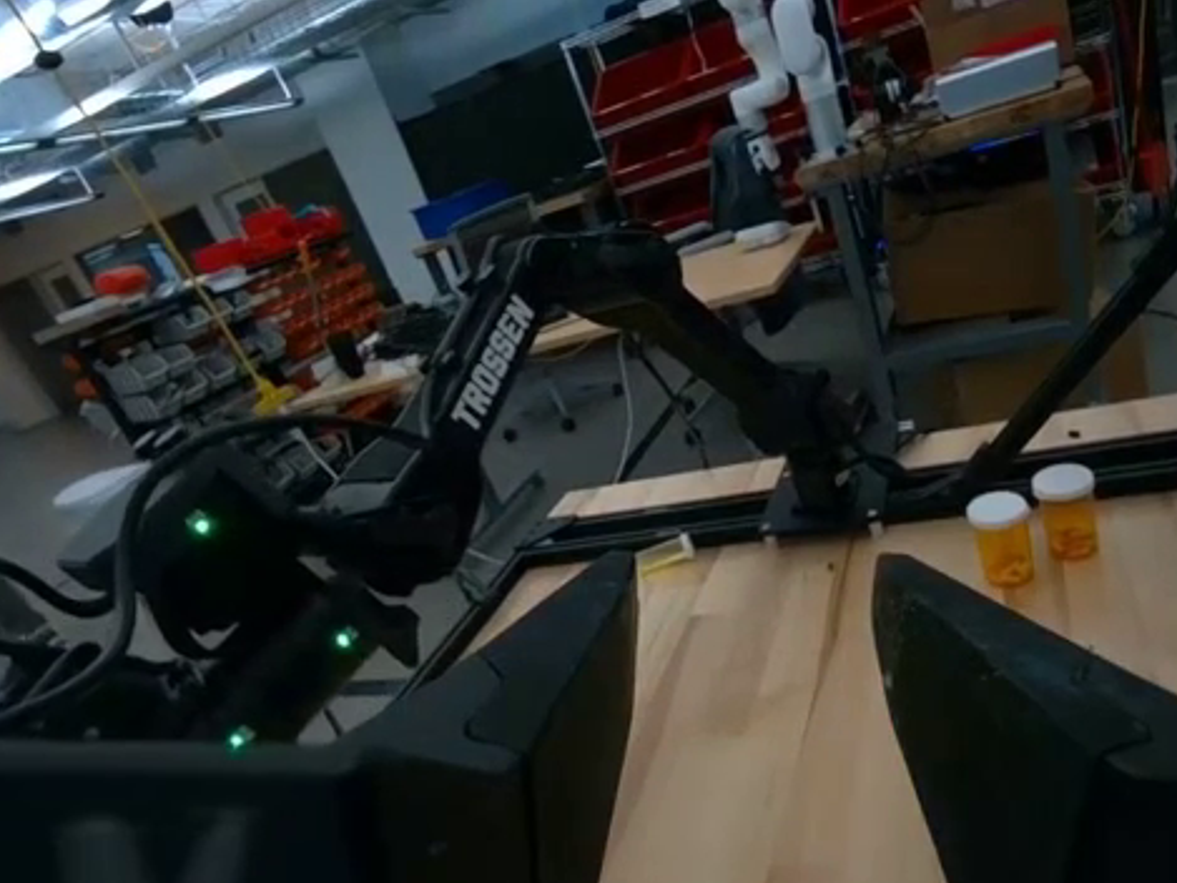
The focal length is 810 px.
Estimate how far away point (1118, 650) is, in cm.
55.8
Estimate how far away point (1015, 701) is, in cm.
7.0
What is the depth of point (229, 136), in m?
5.144
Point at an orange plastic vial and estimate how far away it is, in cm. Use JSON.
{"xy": [997, 512], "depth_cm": 65.1}
